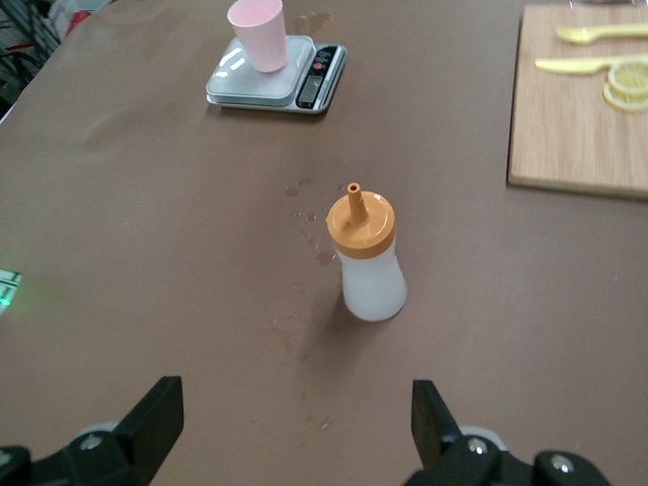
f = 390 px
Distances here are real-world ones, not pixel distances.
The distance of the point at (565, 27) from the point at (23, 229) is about 85.2 cm.
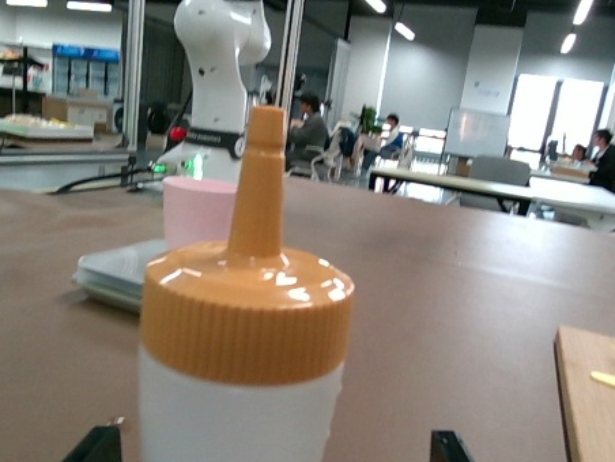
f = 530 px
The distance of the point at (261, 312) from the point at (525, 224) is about 145.5 cm.
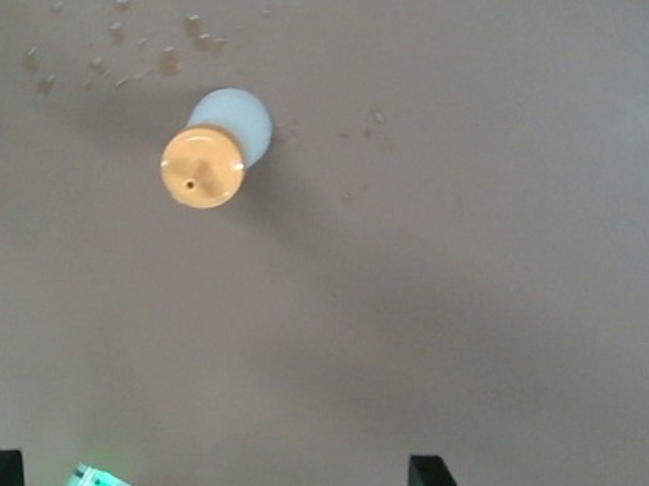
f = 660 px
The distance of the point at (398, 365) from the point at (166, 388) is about 23.1 cm.
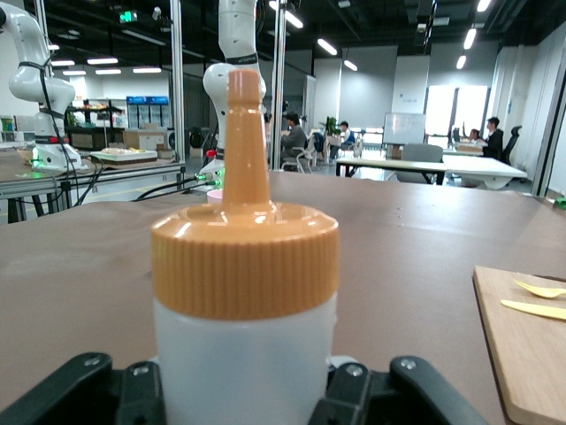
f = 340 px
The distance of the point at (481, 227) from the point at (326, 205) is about 41.1 cm.
